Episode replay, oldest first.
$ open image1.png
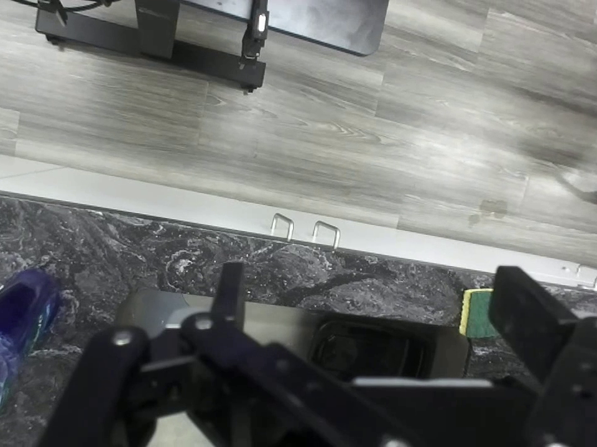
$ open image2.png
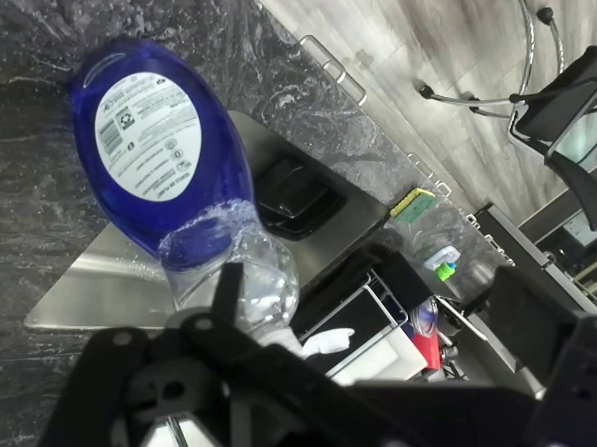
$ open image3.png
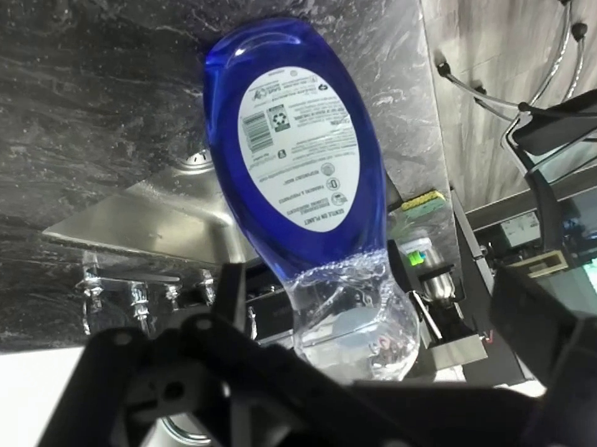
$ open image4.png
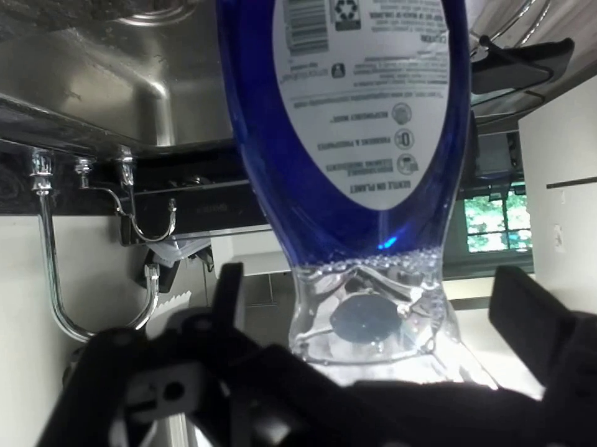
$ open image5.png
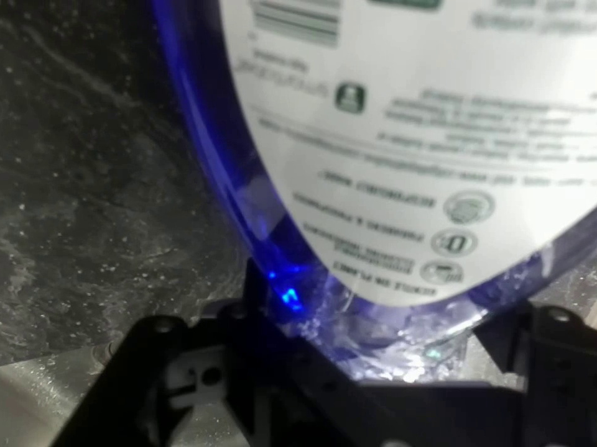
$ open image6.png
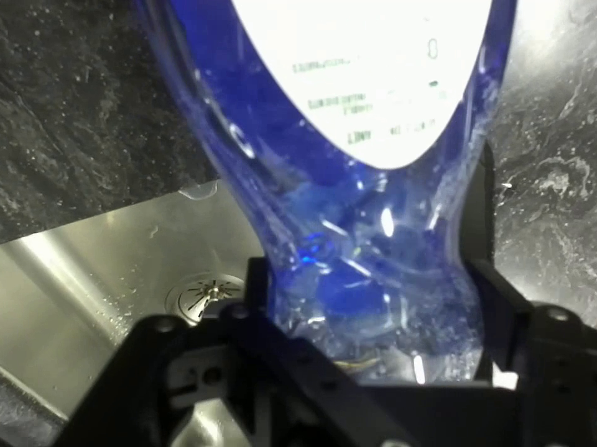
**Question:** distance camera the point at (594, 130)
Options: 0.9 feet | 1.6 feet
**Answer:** 0.9 feet

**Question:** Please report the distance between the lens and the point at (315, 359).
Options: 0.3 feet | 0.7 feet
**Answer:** 0.3 feet

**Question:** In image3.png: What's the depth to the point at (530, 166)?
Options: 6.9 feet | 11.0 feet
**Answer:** 6.9 feet

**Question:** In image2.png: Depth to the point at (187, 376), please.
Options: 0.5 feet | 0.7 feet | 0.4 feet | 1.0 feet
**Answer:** 0.4 feet

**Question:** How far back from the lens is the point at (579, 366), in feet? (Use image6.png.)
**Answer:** 0.3 feet.

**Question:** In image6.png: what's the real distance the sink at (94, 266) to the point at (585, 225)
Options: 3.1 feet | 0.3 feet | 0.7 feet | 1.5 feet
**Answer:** 1.5 feet

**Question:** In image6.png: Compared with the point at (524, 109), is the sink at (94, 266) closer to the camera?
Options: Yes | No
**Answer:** No

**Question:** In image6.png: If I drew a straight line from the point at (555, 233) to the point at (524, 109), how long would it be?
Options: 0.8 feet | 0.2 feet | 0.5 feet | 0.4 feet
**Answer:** 0.4 feet

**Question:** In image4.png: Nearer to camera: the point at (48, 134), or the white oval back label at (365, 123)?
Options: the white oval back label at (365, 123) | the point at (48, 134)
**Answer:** the white oval back label at (365, 123)

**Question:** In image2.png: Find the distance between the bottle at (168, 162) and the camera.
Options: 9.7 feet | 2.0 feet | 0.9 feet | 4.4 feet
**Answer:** 0.9 feet

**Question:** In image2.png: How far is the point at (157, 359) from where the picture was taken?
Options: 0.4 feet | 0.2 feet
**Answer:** 0.4 feet

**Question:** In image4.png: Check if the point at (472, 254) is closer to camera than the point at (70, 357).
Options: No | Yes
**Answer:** No

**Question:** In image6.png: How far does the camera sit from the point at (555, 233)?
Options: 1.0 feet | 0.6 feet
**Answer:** 1.0 feet

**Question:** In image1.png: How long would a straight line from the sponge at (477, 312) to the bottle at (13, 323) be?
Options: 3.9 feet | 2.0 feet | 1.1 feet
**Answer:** 2.0 feet

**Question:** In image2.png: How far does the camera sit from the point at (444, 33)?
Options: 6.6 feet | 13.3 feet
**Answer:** 6.6 feet

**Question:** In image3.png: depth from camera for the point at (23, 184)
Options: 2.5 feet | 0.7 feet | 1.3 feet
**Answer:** 1.3 feet

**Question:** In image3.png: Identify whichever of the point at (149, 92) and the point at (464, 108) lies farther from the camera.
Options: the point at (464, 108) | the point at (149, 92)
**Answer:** the point at (464, 108)

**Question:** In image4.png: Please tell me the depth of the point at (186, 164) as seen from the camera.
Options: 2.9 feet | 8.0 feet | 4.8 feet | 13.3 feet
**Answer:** 2.9 feet

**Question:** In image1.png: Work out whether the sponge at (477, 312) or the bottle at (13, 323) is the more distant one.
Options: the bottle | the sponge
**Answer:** the sponge

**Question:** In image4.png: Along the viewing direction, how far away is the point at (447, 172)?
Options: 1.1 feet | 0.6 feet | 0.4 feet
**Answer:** 0.6 feet

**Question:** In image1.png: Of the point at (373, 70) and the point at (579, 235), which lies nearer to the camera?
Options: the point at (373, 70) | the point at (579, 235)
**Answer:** the point at (373, 70)

